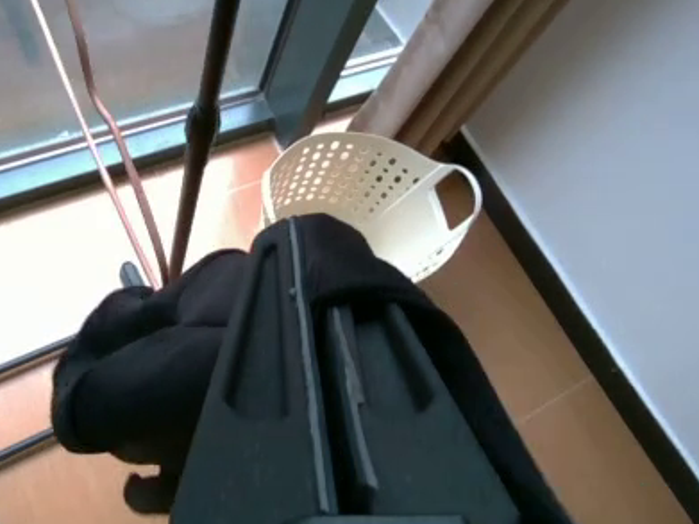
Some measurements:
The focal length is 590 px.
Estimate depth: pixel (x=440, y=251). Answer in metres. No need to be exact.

Roughly 1.23 m.

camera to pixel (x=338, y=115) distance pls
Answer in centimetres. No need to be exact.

Roughly 166 cm.

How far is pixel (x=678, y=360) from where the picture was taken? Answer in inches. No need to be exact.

Roughly 56 in.

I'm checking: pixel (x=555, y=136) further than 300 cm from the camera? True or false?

False.

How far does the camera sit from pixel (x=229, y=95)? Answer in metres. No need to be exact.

Roughly 1.50 m.

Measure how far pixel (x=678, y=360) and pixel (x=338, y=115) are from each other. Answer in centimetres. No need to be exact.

Roughly 102 cm.

